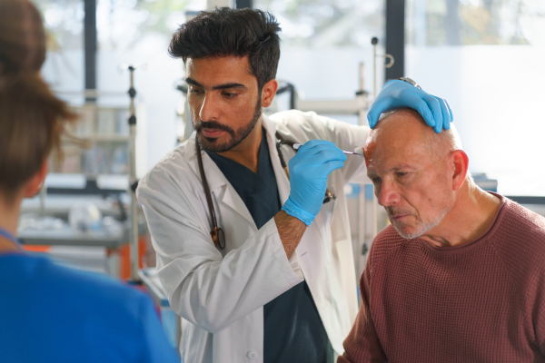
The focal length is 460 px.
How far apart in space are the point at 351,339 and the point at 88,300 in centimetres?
93

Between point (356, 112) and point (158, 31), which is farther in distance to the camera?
point (158, 31)

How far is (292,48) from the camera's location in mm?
3768

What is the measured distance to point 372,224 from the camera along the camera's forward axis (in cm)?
241

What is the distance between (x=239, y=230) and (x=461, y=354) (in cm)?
65

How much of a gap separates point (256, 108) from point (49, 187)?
3.82 metres

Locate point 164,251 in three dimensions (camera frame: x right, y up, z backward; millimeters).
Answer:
(-288, -188, -1231)

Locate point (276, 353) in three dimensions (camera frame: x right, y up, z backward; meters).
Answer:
(0.01, -0.48, -1.29)

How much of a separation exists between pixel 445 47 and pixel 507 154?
3.01 ft

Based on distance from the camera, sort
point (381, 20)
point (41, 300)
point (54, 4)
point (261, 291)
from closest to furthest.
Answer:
point (41, 300)
point (261, 291)
point (381, 20)
point (54, 4)

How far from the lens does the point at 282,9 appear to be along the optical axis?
12.4 ft

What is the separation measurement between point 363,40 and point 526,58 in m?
1.18

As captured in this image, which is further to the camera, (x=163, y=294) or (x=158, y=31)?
(x=158, y=31)

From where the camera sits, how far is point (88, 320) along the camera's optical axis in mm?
510

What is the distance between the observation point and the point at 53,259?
1.72 feet

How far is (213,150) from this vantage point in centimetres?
129

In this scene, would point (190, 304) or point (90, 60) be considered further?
point (90, 60)

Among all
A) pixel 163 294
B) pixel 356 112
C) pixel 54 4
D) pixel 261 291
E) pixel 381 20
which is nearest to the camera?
pixel 261 291

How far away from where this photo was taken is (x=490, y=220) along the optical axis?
1149 mm

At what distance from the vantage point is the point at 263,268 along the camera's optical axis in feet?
3.65

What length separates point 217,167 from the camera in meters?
1.38

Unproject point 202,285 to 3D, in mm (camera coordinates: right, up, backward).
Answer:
(-171, -252, -1118)

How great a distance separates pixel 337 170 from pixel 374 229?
2.47ft
